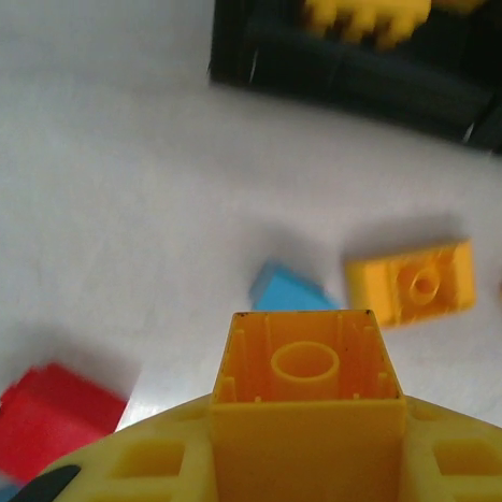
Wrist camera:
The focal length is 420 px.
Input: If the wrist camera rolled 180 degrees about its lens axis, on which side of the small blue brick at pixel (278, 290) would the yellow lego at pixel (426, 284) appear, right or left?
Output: Left
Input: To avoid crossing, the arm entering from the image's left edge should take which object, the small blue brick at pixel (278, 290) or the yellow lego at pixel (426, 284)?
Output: The small blue brick
